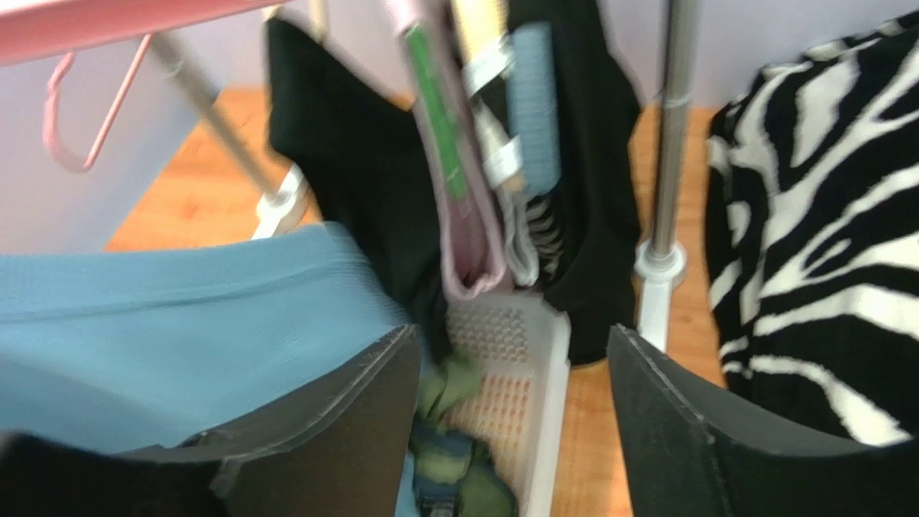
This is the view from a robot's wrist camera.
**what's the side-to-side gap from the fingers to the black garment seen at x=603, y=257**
Right: 6.4 centimeters

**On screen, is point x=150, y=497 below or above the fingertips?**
Below

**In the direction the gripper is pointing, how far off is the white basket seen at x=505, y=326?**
21.5 centimeters

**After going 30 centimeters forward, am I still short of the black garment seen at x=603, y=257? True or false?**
False

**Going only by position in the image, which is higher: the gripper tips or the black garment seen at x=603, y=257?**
The black garment seen at x=603, y=257

